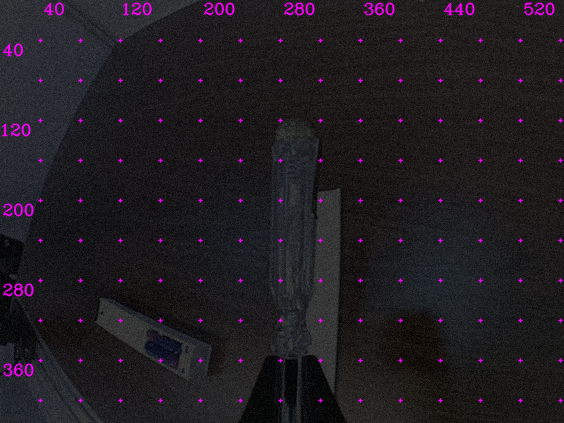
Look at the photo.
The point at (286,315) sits 3.3 inches from the camera.
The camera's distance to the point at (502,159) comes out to 6.6 inches.
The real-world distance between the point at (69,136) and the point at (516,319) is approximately 32.0 inches.
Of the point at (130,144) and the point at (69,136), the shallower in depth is the point at (130,144).
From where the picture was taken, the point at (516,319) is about 5.3 inches away.
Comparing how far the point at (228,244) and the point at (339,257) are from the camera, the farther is the point at (228,244).
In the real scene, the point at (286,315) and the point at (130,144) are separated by 15.4 inches, point to point.
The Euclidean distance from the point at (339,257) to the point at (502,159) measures 5.4 inches.
